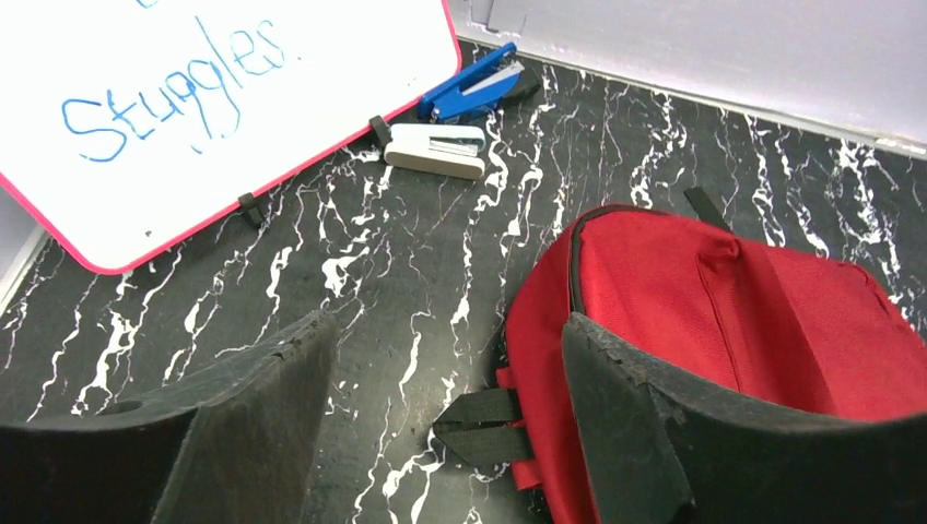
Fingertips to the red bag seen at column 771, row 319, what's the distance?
35 cm
